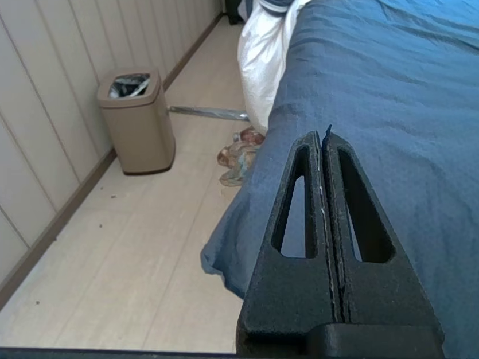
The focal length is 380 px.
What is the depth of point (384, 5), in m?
0.73
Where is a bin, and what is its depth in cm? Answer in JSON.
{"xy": [132, 102], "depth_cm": 94.0}
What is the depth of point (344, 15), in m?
0.69
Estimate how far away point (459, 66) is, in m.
0.54
